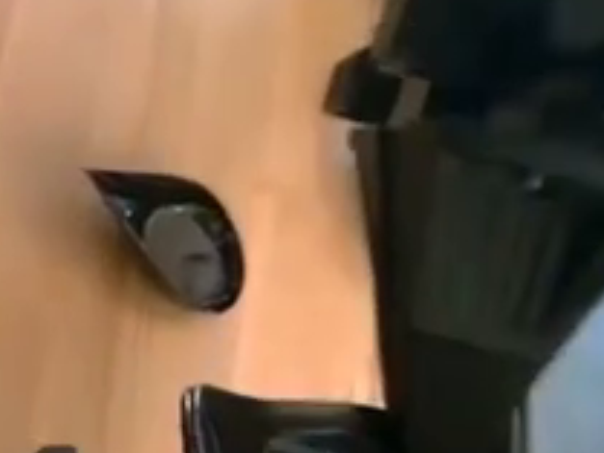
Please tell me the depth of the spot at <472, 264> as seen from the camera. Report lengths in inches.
7

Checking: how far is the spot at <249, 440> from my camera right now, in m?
0.17

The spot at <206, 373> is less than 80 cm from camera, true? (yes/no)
Yes

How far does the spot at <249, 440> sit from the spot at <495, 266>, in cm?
5

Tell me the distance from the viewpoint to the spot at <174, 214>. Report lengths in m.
0.35

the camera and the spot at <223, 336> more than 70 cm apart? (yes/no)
No

